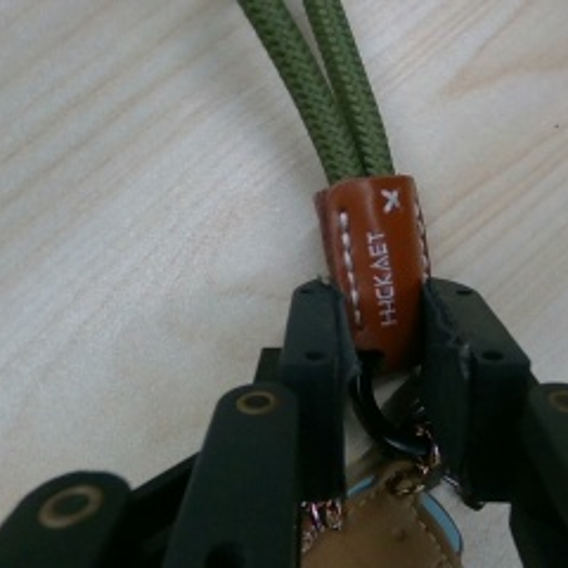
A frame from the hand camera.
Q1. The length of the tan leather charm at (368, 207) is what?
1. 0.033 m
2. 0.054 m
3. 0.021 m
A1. 1

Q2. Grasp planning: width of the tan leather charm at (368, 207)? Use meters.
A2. 0.016 m.

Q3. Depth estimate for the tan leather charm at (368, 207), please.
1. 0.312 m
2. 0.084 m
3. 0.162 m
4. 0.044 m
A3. 2

